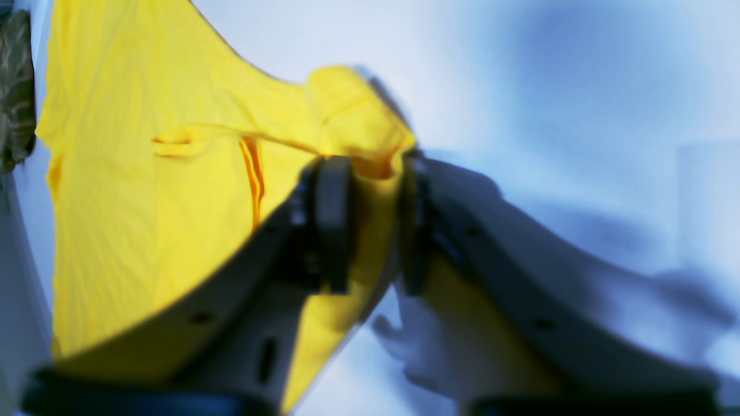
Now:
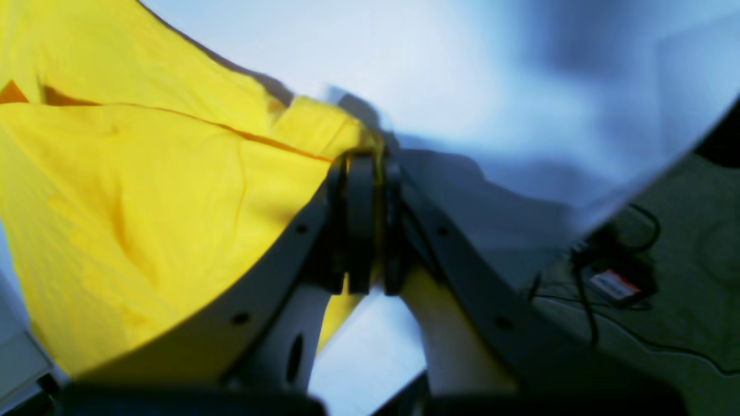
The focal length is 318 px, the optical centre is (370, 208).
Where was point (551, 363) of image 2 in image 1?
on the gripper
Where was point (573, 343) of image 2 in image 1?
on the gripper
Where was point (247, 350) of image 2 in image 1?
on the gripper
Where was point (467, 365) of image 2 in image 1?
on the gripper
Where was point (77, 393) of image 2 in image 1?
on the gripper
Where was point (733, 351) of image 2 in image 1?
out of view
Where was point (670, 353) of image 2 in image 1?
out of view
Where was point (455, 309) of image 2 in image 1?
on the gripper
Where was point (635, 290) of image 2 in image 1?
out of view
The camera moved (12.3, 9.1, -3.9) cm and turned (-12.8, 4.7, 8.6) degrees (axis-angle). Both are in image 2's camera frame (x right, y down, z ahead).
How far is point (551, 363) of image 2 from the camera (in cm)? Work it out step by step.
Match in image 1: it moves with the camera, so can't triangulate
Depth ≈ 5.0 cm
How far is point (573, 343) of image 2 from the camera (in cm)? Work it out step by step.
Match in image 1: it moves with the camera, so can't triangulate
Depth ≈ 5.4 cm
